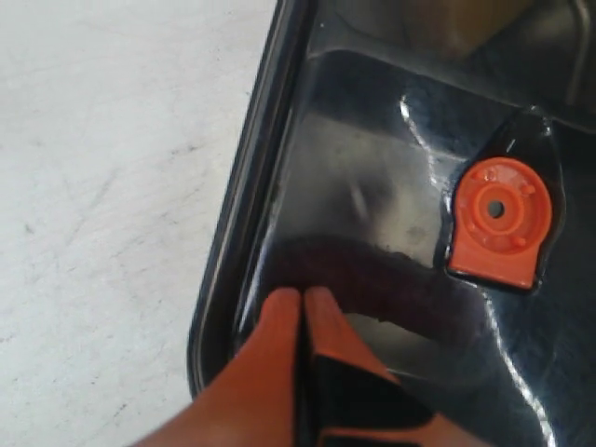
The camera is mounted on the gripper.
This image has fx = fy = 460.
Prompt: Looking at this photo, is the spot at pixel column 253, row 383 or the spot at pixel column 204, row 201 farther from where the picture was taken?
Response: The spot at pixel column 204, row 201

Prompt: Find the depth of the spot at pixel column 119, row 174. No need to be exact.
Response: 7 inches

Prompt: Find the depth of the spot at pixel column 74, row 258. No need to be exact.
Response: 7 inches

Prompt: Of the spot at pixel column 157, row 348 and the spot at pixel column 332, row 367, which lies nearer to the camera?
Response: The spot at pixel column 332, row 367

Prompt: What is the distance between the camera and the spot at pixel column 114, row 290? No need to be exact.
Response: 7 inches

